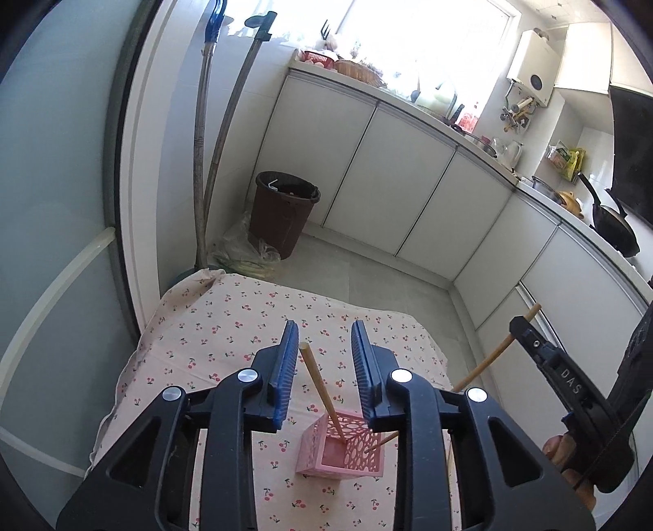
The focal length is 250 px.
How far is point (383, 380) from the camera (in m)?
0.08
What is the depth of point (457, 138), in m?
0.90
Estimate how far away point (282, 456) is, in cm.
26.1
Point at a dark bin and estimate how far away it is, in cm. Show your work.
Position in the image: (282, 210)
Edges: (254, 202), (304, 224)
Apparent size = √((304 - 254)² + (224 - 202)²) = 55 px
True size ≈ 21.0 cm
Depth = focal length · true size / apparent size = 250 · 21.0 / 55 = 95.5 cm
